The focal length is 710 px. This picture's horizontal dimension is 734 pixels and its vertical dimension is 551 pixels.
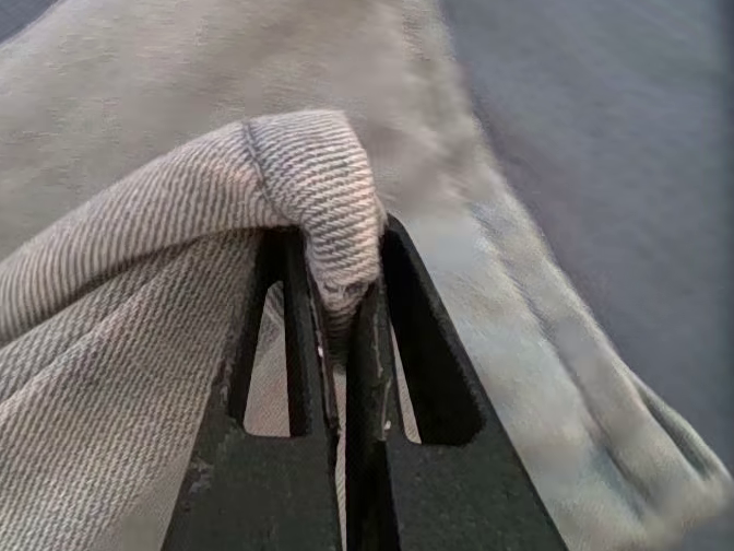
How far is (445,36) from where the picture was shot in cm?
25.1

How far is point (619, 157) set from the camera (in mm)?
237

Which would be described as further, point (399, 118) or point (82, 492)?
point (399, 118)

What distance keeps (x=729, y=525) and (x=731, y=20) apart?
155 mm

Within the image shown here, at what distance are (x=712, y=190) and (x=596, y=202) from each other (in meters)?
0.033

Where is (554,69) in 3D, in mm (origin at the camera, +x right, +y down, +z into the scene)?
(62, -70, 245)

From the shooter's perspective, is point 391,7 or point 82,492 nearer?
point 82,492

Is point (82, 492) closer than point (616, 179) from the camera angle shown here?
Yes

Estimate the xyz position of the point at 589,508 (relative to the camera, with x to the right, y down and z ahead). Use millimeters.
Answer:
(61, 65, 208)

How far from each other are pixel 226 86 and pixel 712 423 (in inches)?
7.18

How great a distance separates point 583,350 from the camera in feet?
0.727

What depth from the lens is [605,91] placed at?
242 mm

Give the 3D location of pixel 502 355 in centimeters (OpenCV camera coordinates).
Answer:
(3.9, 2.4, 21.8)

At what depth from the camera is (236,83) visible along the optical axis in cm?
23.5

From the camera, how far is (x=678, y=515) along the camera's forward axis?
8.09 inches

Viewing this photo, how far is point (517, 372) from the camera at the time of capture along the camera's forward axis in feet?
0.712

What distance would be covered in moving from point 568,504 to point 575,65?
140 millimetres

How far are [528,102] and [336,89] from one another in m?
0.064

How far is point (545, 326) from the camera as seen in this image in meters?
0.224

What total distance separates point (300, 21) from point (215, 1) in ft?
0.097

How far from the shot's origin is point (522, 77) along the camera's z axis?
0.245 metres
